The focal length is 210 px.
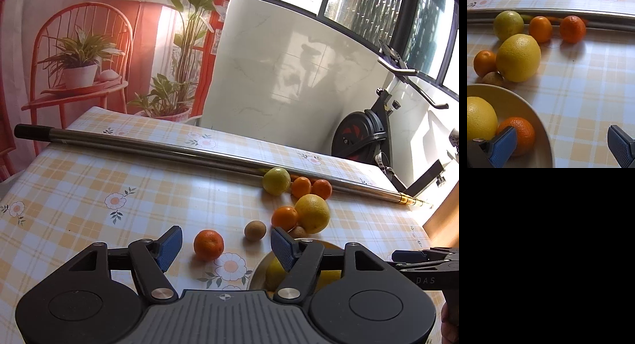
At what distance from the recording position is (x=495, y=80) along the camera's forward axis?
0.258 metres

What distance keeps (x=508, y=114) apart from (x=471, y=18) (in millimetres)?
232

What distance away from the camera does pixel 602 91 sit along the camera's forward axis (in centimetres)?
25.3

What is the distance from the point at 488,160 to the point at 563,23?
253mm

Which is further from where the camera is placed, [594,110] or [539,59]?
[539,59]

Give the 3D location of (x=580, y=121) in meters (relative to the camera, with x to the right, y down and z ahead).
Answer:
(0.033, 0.041, 0.231)

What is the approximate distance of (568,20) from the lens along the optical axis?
293mm

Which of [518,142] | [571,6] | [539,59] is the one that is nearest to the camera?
[518,142]

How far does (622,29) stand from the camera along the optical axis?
30.9 centimetres

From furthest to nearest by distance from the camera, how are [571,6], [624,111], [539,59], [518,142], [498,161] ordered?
[571,6]
[539,59]
[624,111]
[518,142]
[498,161]

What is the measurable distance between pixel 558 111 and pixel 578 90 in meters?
0.037

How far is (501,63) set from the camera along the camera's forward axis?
25.1cm

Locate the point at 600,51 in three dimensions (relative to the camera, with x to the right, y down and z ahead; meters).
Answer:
(0.070, -0.046, 0.296)

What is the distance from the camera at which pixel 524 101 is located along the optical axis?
0.221 meters

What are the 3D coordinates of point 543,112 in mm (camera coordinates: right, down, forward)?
(-9, 33, 246)

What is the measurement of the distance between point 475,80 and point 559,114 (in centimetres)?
13.2

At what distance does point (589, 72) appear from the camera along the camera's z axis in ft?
0.901

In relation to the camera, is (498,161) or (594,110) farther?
(594,110)

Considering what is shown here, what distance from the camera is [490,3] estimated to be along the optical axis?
1.424ft

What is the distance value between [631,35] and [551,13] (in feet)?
0.430

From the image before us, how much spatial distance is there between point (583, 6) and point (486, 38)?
0.185m

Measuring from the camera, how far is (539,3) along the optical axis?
0.407m

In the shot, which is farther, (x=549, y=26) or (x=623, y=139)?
(x=549, y=26)
